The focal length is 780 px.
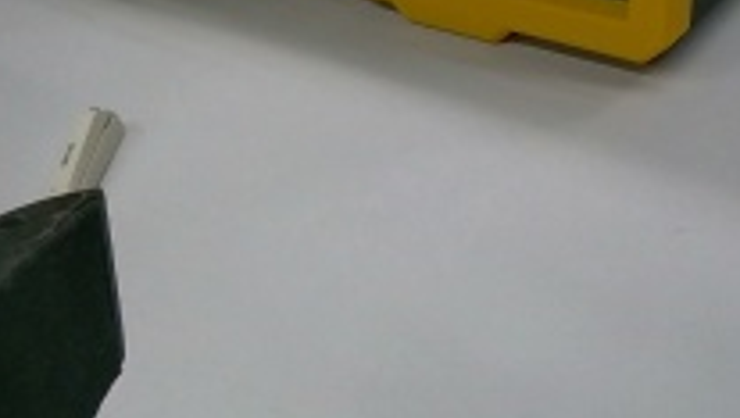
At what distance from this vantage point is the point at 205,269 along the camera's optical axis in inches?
9.68

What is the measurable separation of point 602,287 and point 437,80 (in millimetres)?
127

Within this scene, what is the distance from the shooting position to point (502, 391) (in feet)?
0.626

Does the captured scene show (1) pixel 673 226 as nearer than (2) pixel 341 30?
Yes

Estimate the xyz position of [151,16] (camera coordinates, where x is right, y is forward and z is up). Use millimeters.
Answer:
(-112, 407, 101)

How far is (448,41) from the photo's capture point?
32.9cm

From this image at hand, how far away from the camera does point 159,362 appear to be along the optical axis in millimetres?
220

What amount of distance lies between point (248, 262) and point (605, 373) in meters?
0.113

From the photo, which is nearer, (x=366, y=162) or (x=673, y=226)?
(x=673, y=226)

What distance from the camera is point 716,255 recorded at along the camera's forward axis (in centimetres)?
21.0

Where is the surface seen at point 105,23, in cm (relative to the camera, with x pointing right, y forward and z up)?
(-13.6, 40.8, 9.7)

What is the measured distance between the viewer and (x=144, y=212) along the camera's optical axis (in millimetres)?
274

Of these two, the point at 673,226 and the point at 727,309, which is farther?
the point at 673,226

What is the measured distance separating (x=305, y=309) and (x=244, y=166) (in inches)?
3.15

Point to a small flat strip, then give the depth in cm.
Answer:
(87,151), 29.0 cm

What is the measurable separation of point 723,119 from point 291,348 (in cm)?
16.2

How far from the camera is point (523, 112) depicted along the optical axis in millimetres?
279

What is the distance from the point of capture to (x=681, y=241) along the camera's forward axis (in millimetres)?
216
